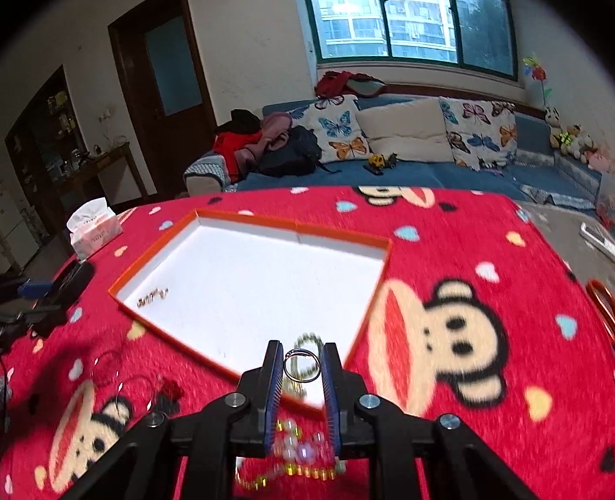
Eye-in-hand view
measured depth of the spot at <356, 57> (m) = 2.023
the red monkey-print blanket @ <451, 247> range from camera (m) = 0.299
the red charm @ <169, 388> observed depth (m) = 0.197
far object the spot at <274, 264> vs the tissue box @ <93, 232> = tissue box @ <93, 232>
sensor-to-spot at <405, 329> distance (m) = 0.224
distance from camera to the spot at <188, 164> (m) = 2.390
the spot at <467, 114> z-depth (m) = 1.359
